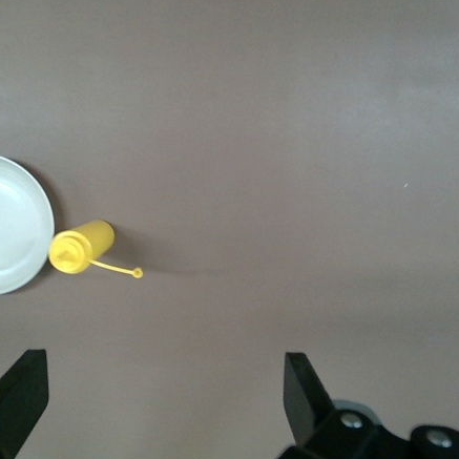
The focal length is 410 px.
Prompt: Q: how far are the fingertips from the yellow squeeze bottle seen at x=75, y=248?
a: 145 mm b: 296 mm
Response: b

